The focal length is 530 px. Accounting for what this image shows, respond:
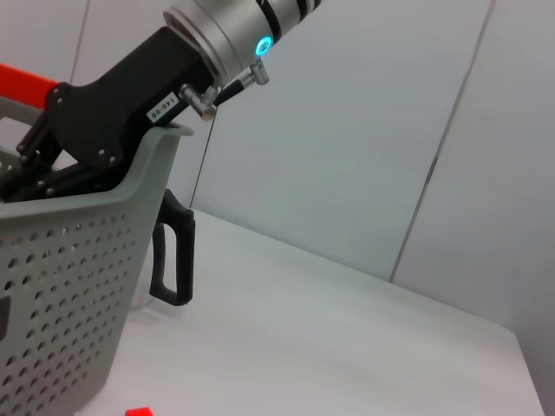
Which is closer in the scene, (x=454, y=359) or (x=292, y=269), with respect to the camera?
(x=454, y=359)

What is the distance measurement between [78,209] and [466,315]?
2.389 feet

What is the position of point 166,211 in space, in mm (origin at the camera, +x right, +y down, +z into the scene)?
(-95, 0, 478)

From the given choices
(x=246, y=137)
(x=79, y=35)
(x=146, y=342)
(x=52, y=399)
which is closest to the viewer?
(x=52, y=399)

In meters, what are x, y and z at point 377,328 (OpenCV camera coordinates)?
(0.132, 0.147, 0.662)

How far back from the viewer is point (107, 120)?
0.315 metres

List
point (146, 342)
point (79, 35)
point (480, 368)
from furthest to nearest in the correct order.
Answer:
point (79, 35) → point (480, 368) → point (146, 342)

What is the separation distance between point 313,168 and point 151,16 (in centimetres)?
35.8

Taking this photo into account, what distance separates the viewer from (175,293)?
515 millimetres

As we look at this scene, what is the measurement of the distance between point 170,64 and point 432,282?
682 millimetres

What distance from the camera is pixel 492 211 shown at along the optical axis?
836mm

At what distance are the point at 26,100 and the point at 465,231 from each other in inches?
26.74

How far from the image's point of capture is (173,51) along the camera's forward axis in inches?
12.40

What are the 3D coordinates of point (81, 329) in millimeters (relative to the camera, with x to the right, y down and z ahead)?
(-107, 67, 300)

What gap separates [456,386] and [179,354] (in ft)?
0.995

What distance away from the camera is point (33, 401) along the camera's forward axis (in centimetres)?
27.6

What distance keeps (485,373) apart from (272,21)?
502mm

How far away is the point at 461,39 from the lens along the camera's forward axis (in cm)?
82.6

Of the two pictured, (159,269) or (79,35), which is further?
(79,35)

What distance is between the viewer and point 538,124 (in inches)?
31.65

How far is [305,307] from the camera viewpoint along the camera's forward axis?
0.657m

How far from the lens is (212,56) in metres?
0.312

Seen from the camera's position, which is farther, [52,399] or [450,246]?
[450,246]
